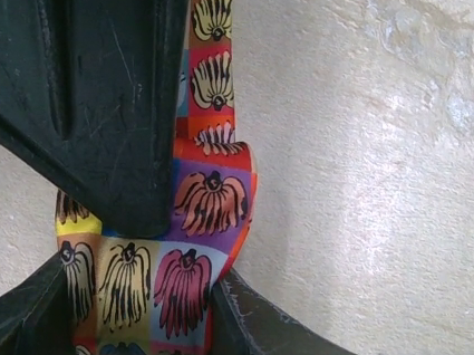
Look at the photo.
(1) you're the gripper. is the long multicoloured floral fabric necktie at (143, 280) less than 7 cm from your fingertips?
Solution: Yes
